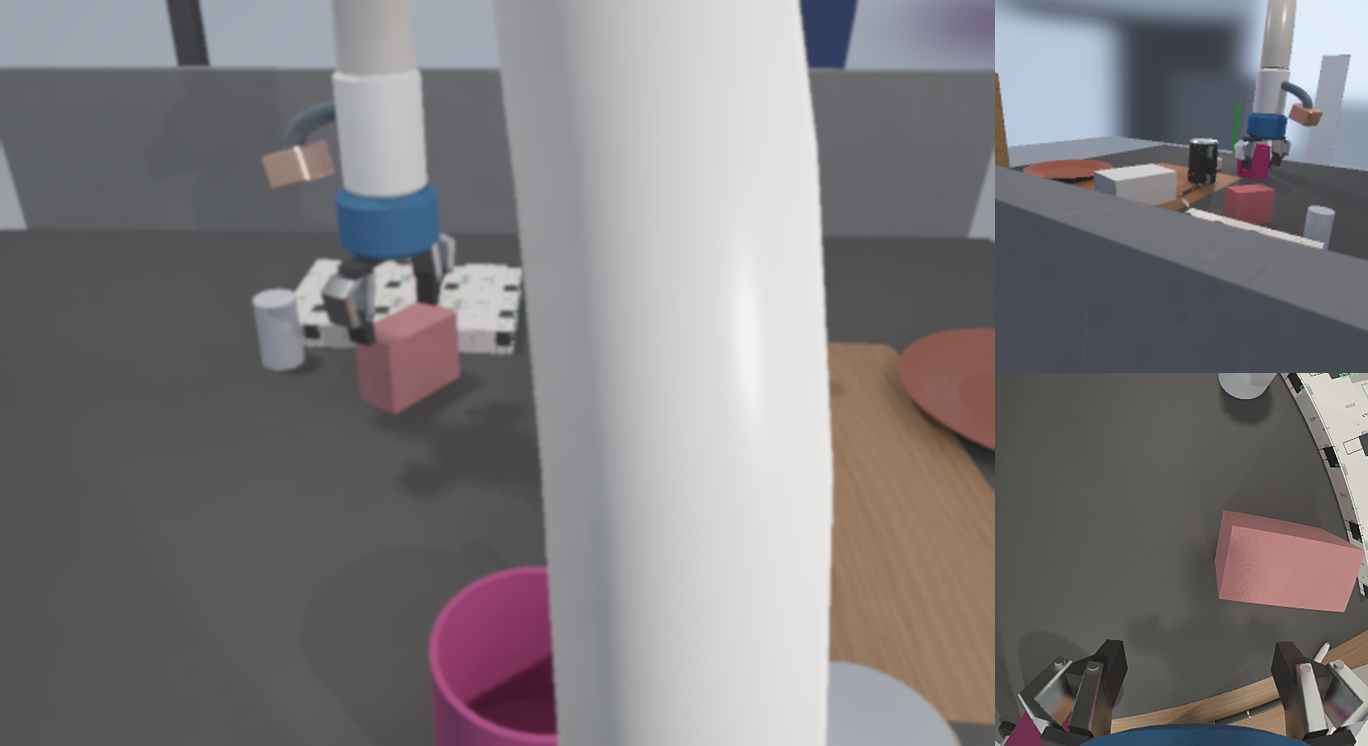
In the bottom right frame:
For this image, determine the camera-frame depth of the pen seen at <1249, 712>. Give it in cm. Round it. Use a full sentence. Measured from the camera, the pen seen at <1249, 712> is 23 centimetres away.
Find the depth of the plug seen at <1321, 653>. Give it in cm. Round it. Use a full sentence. The estimated depth of the plug seen at <1321, 653> from the camera is 20 centimetres.
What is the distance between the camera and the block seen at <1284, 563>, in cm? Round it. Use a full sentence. The distance from the camera to the block seen at <1284, 563> is 12 centimetres.
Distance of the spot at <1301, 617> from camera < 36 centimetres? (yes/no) Yes.
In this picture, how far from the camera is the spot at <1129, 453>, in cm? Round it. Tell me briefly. The depth of the spot at <1129, 453> is 16 centimetres.
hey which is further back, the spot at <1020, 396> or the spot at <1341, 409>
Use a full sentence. Given the spot at <1020, 396> and the spot at <1341, 409>, the farther one from the lens is the spot at <1020, 396>.
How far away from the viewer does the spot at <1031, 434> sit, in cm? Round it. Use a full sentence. The camera sees the spot at <1031, 434> at a depth of 16 centimetres.
